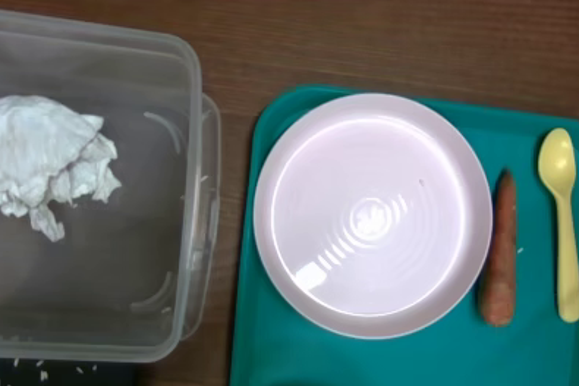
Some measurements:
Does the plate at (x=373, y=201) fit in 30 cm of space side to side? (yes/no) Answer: Yes.
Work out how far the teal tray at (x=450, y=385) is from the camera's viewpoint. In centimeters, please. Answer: Approximately 39.2 cm.
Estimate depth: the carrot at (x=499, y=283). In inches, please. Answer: 14.7 in from the camera.
